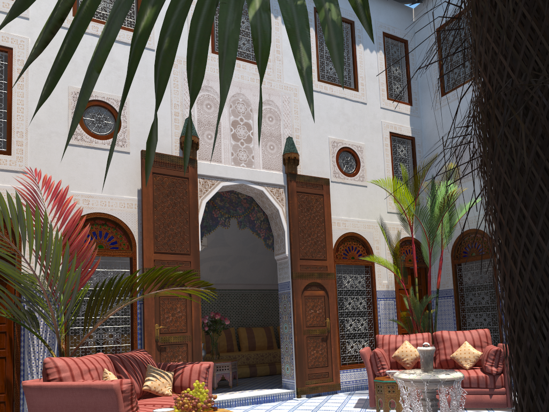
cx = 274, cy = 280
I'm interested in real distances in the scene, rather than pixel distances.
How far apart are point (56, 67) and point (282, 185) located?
433 centimetres

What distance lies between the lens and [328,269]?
545cm

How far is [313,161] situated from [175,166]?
1.75 meters

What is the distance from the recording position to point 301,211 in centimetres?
536

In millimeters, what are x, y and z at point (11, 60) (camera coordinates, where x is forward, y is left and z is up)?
(4100, 2296, 1914)

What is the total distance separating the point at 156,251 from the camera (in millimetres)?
4447

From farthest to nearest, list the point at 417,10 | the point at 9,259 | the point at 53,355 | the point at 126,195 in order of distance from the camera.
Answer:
1. the point at 417,10
2. the point at 126,195
3. the point at 53,355
4. the point at 9,259

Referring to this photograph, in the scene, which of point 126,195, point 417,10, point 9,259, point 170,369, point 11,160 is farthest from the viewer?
point 417,10

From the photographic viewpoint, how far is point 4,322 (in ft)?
12.9

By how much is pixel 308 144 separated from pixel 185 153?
4338mm

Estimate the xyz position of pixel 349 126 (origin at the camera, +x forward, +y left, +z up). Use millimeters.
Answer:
(5936, -952, 1937)

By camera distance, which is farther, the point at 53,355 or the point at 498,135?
the point at 53,355

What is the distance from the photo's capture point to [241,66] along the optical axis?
17.2ft

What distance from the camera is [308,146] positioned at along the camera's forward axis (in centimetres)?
558

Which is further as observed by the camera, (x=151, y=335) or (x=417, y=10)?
(x=417, y=10)

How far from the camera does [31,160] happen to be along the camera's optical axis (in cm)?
410

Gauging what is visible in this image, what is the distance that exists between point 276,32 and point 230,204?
2128 millimetres

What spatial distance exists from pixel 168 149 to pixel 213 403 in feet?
9.54

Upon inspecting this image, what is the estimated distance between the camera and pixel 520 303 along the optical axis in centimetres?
48

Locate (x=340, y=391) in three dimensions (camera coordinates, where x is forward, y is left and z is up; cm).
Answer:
(543, -77, -129)

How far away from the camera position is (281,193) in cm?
532

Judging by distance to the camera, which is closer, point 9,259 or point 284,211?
point 9,259

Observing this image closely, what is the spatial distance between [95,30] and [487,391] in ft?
16.1
